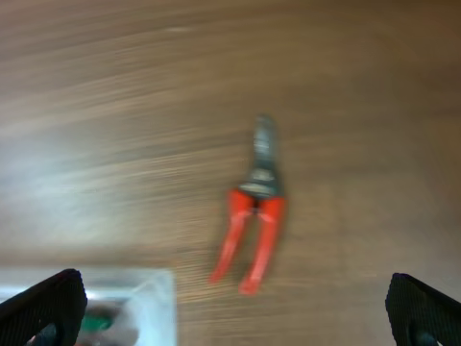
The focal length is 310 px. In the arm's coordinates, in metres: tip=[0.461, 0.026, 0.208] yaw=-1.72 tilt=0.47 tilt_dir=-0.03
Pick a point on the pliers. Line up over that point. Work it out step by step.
Pliers: pixel (255, 198)
Spot straight below the gripper: (249, 215)
Gap right in the picture ≈ 0.007 m
Gap up in the picture ≈ 0.017 m
Picture right, in the arm's axes = (cos(yaw), sin(yaw)) = (cos(-1.72), sin(-1.72)) = (-0.149, -0.989)
Picture up, in the arm's axes = (-sin(yaw), cos(yaw)) = (0.989, -0.149)
Move = gap right * picture right + gap up * picture up = 0.007 * (-0.149, -0.989) + 0.017 * (0.989, -0.149) = (0.016, -0.009) m
Goal = tip + move = (0.461, 0.026) + (0.016, -0.009) = (0.477, 0.017) m
Length of the move = sqrt(0.016^2 + (-0.009)^2) = 0.018 m
Lined up to begin with (within 0.02 m)? 0.018 < 0.02, so yes
